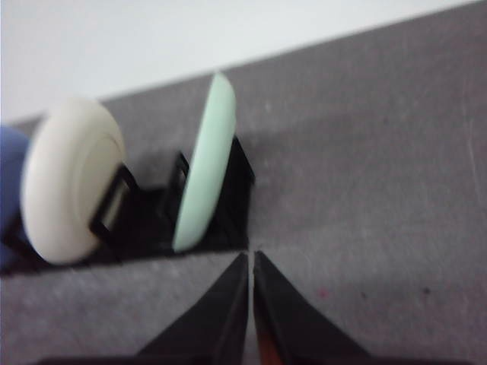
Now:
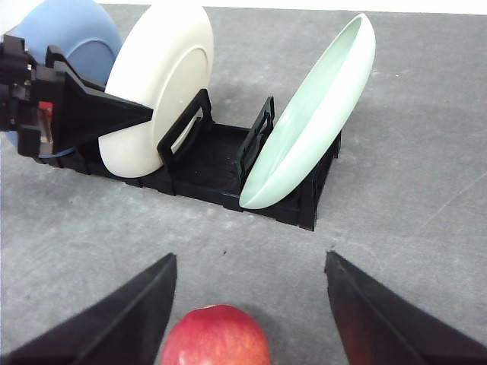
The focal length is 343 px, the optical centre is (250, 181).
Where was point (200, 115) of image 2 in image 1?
[127, 189]
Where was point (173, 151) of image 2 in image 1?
[108, 226]
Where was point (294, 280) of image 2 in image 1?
hidden
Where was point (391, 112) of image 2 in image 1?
[288, 133]
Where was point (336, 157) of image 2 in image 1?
[253, 182]
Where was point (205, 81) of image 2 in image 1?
[120, 158]
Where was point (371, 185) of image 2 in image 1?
[286, 196]
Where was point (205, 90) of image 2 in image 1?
[124, 166]
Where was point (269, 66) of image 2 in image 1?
[182, 127]
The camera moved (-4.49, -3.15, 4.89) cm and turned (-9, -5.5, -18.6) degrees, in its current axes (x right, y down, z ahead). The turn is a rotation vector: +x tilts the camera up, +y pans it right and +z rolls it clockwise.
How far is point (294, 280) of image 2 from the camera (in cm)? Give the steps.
Same point in image 1: hidden, so can't triangulate
Depth by eye ~ 32.2 cm
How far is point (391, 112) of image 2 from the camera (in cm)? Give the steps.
Same point in image 1: (288, 133)
Lens distortion: small
Without the rotation = (288, 133) rotated by (9, 5.5, 18.6) degrees = (346, 97)
Disparity in x = 346 - 391 = -45 px
Pixels from centre = 346 - 250 = 96 px
Depth = (focal length * move right - pixels from centre * move ahead) / disparity = (343 * (-4.49) - 96 * 4.89) / (-45) = (-1540.07 - 469.44) / (-45) = -2009.51 / (-45) = 44.7 cm
